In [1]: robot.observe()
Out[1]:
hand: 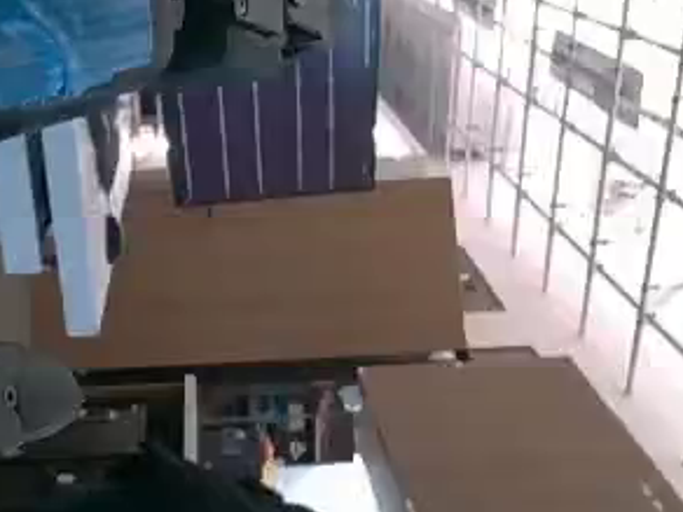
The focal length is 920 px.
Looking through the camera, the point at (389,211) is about 3.36 m away.
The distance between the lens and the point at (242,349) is 3.10 m.
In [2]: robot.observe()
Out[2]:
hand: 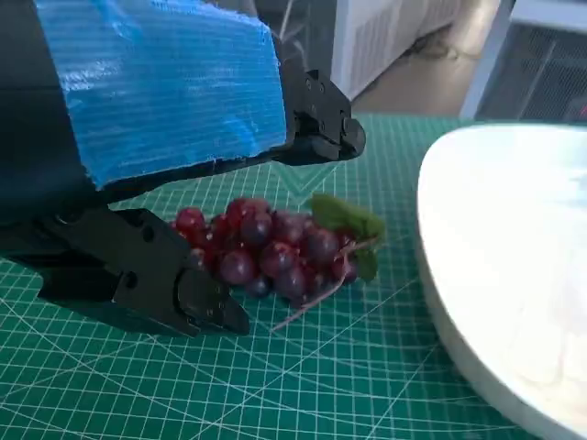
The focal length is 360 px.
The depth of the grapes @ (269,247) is 0.18 m.
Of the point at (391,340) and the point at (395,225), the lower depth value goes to the point at (391,340).
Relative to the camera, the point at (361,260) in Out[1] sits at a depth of 3.30 m.
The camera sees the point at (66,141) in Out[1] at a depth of 1.31 m.
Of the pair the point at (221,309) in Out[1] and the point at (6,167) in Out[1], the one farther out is the point at (221,309) in Out[1].
